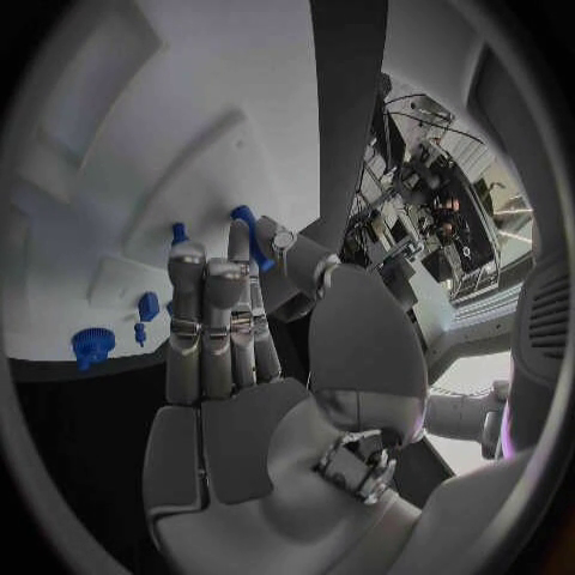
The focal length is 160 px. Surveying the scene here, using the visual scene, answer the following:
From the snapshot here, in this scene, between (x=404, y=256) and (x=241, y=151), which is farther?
(x=404, y=256)

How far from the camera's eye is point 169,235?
103mm

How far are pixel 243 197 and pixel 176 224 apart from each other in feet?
0.180

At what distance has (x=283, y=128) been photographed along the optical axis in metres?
0.089

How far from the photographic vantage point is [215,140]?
73 mm

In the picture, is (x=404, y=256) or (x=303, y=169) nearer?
(x=303, y=169)

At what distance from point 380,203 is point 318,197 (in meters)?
1.229

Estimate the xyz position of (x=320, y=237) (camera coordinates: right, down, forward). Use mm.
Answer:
(70, -74, 293)

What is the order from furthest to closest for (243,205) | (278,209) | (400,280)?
1. (400,280)
2. (278,209)
3. (243,205)

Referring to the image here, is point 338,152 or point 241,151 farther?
point 338,152

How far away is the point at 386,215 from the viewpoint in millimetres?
1115

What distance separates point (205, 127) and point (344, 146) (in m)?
0.131

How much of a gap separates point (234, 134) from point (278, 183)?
5.9 centimetres

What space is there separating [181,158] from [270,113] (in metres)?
0.057

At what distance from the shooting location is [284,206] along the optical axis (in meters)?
0.161

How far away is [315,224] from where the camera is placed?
240 mm

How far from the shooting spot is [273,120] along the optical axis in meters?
0.081

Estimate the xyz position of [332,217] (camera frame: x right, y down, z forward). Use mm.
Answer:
(81, -91, 249)

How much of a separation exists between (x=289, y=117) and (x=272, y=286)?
32.0 cm

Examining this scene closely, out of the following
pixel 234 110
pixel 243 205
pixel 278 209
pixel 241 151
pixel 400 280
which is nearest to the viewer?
pixel 234 110

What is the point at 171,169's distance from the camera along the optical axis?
2.75 inches

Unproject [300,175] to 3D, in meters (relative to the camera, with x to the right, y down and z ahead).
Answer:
(0.015, -0.082, 0.135)

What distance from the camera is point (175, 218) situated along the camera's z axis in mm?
96
